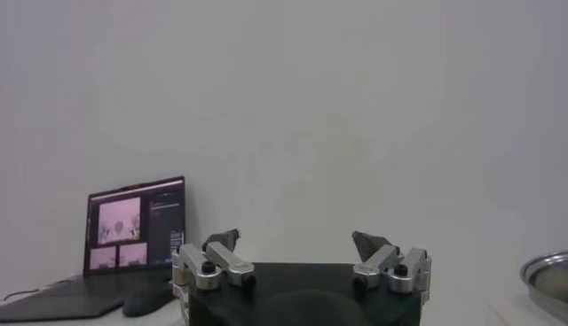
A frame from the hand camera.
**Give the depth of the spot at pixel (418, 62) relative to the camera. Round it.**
0.68 meters

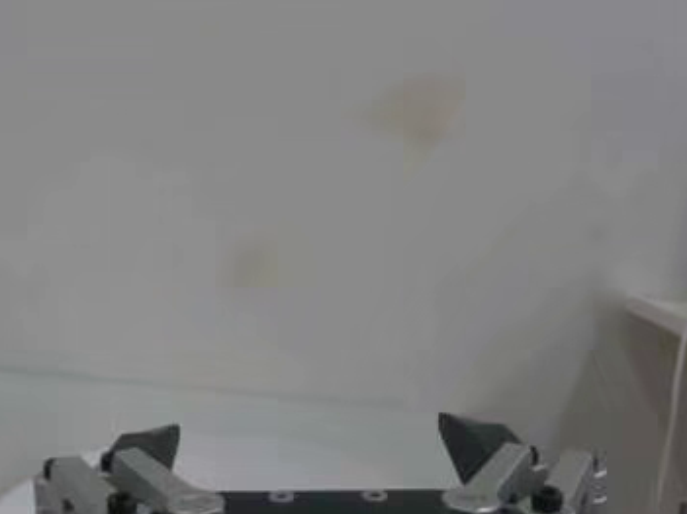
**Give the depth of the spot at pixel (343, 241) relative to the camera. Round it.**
0.69 meters

